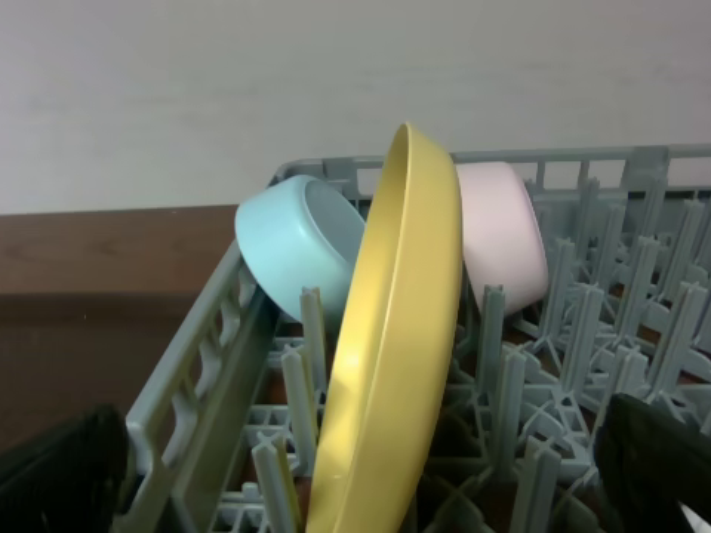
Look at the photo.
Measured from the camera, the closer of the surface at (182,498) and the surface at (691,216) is the surface at (182,498).
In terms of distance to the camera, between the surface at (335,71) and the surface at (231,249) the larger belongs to the surface at (335,71).
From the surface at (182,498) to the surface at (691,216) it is 0.42 m.
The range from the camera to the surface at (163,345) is 0.39 m.
